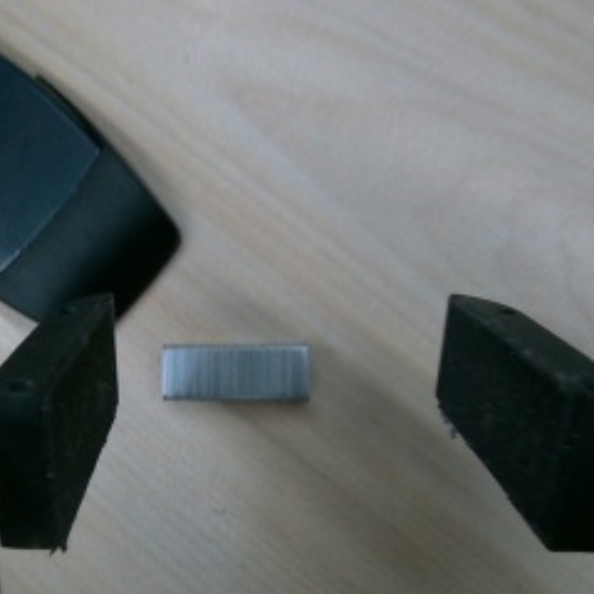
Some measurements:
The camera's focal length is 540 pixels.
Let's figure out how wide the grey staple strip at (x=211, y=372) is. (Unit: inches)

0.5 in

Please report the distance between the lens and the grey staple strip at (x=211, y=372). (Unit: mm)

123 mm

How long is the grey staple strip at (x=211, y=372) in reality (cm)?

3.3 cm

